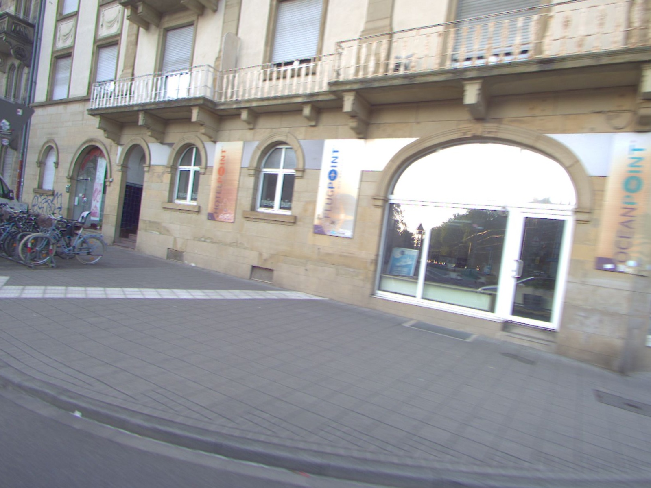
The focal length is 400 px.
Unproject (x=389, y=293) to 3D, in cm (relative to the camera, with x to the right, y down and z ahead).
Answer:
(143, 105, 883)

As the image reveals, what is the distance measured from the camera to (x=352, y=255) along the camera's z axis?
30.1 feet

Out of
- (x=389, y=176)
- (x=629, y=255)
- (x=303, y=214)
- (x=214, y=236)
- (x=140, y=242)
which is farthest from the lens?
(x=140, y=242)

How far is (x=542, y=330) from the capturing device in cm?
719

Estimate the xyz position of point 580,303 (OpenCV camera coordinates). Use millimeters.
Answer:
(4332, 973, 6745)

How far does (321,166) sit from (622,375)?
703 cm

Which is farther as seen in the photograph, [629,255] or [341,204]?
[341,204]

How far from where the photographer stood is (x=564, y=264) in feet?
23.3

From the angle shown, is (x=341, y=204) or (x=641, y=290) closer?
(x=641, y=290)

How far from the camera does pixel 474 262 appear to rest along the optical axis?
514 inches

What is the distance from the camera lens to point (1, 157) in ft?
66.9

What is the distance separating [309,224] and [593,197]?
5846 millimetres

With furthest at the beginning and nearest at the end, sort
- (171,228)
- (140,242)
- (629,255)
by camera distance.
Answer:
(140,242) → (171,228) → (629,255)

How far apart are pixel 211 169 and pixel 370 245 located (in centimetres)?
575

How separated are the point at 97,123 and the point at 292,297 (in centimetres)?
1012

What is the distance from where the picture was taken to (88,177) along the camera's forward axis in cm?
1710

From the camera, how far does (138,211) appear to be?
1520cm

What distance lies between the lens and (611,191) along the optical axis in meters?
6.60

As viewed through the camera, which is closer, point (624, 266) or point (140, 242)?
point (624, 266)

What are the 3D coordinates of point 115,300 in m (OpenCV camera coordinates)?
(-3.57, 0.93, 6.87)

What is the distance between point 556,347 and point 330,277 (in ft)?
15.7

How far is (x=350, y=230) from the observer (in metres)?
9.24

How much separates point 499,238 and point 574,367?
261 inches
